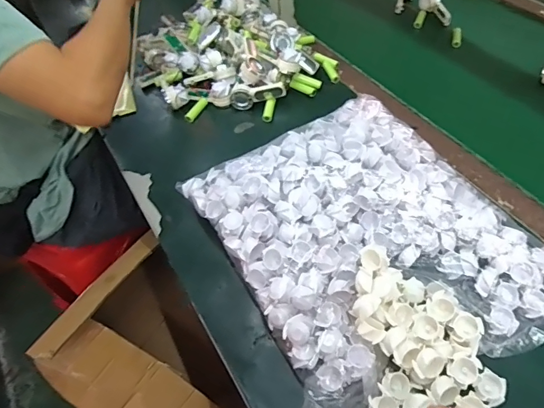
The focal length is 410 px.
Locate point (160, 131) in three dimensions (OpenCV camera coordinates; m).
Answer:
(-0.187, -0.125, 0.731)

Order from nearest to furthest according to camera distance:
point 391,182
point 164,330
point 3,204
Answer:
point 391,182, point 3,204, point 164,330

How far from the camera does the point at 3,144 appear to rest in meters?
0.74

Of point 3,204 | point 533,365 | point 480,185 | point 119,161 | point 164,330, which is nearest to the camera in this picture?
point 533,365

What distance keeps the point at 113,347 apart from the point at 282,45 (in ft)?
1.89

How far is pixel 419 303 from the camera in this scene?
17.38 inches

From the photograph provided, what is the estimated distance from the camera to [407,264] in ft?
1.55

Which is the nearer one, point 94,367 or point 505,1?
point 94,367

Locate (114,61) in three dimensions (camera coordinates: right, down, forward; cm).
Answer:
(-22.1, -20.4, 61.1)

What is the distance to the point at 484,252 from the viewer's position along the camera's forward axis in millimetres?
455

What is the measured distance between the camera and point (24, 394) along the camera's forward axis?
1263mm

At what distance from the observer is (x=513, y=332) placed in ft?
1.35

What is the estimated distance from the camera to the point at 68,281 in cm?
103.0

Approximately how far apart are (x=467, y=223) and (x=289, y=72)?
0.40 meters

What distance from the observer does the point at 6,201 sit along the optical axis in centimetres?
81.7

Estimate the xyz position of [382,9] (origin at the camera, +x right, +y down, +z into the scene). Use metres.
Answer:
(0.250, -0.435, 0.885)

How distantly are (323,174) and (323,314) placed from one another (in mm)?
167

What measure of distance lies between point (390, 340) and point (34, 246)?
2.592ft

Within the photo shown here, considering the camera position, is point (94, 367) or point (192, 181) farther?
point (94, 367)

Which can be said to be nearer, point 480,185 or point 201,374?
point 480,185

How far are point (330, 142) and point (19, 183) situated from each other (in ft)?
2.07

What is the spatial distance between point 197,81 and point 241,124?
0.14 meters

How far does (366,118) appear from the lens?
0.57 m
